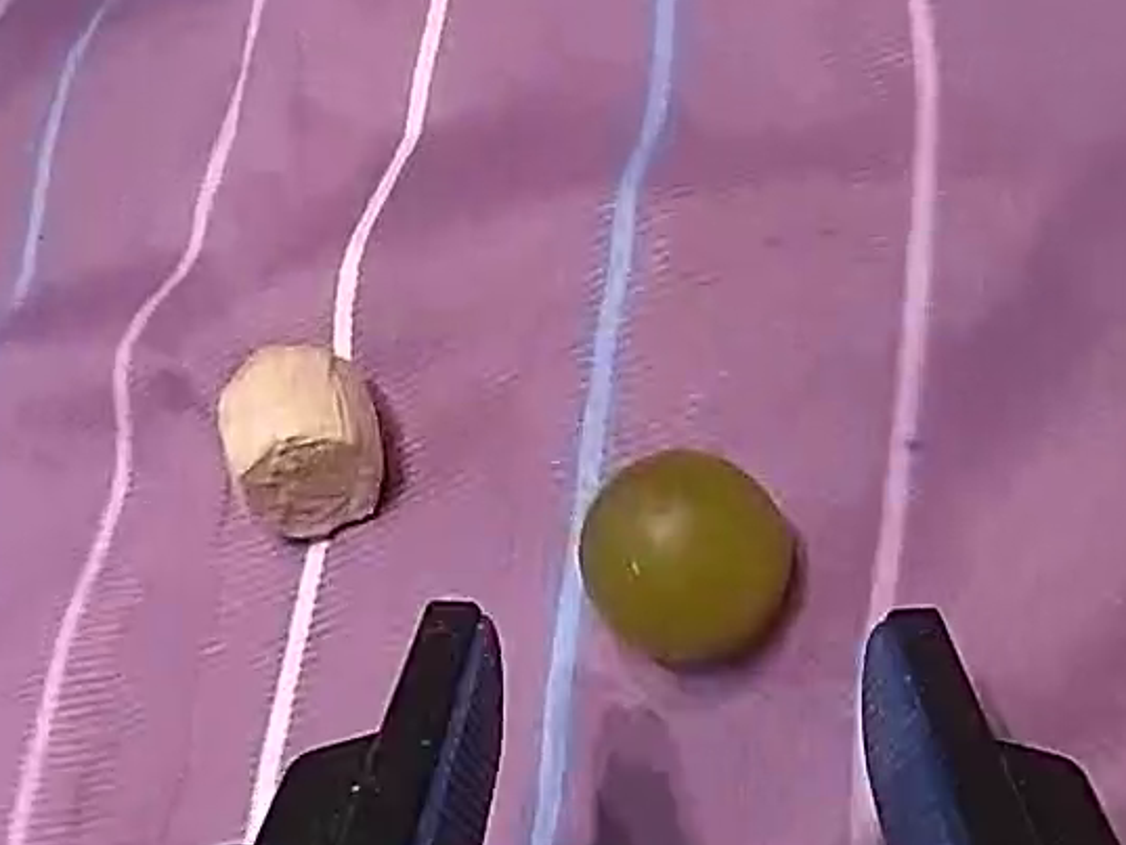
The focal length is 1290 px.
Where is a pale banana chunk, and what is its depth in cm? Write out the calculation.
Pixel: (298, 470)
Edge pixels: (281, 345), (326, 539)
Apparent size = sqrt((326 - 281)^2 + (539 - 345)^2) = 199 px
Physical size ≈ 2.9 cm
Distance from the camera = focal length * physical size / apparent size = 1290 * 2.9 / 199 = 18.8 cm
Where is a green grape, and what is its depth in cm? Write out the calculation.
Pixel: (690, 558)
Edge pixels: (605, 480), (769, 643)
Apparent size = sqrt((769 - 605)^2 + (643 - 480)^2) = 231 px
Physical size ≈ 2.8 cm
Distance from the camera = focal length * physical size / apparent size = 1290 * 2.8 / 231 = 15.6 cm
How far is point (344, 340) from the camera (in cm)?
19.6
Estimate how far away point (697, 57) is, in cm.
20.5
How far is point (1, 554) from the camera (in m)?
0.198
